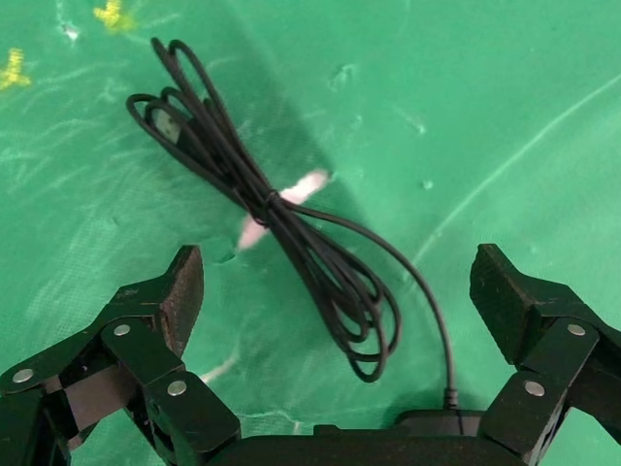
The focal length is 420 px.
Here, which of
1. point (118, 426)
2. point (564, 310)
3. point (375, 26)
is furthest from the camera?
point (375, 26)

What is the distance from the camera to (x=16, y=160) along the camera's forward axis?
17.1 centimetres

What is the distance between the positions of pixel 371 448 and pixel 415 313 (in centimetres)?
12.7

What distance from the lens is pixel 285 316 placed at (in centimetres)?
18.2

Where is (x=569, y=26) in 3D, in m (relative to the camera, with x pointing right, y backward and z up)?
(0.125, -0.204, 0.100)

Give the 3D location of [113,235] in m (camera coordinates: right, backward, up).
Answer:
(-0.081, -0.174, -0.001)

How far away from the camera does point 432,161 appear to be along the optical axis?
19.3 cm

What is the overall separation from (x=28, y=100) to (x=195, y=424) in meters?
0.163

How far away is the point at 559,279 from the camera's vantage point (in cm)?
19.8

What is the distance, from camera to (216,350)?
177 millimetres

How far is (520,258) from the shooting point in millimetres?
196

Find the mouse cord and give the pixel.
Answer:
(285, 233)

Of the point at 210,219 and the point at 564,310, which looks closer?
the point at 564,310

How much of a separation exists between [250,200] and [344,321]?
6.6 cm

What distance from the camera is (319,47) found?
189mm

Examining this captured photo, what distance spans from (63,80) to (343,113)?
119 mm

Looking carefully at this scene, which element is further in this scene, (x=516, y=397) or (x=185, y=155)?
(x=185, y=155)

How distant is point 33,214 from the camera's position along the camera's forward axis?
171 millimetres
